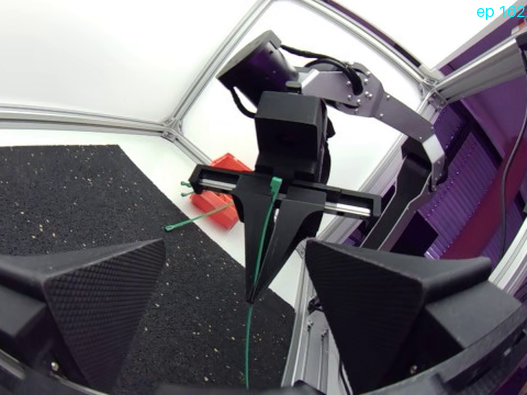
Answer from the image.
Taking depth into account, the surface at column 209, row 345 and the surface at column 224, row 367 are 3.9 cm apart.
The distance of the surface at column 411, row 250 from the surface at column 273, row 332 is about 116.2 cm.
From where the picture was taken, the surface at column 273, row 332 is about 40.3 cm away.
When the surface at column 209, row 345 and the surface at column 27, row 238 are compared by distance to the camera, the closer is the surface at column 27, row 238.
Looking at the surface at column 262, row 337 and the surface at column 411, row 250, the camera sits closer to the surface at column 262, row 337.
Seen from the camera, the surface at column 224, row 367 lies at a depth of 28.0 cm.
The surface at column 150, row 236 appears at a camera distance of 39.6 cm.
